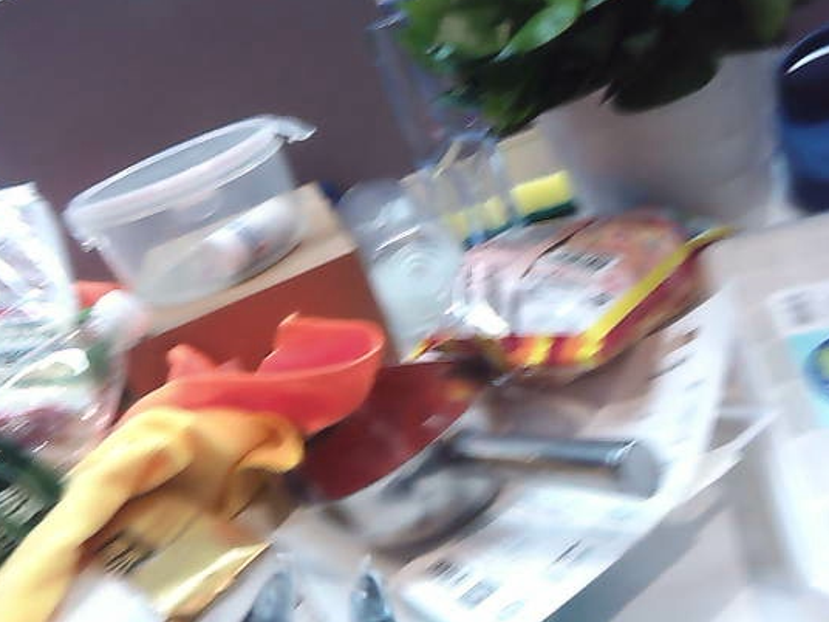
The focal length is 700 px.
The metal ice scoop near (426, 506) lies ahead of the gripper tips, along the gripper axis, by 15.4 centimeters.
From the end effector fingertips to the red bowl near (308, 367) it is 29.0 centimeters.
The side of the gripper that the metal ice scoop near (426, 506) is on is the right.
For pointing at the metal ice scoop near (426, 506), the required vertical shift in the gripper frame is down.
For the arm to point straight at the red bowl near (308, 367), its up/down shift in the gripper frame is 14.5 centimeters down.
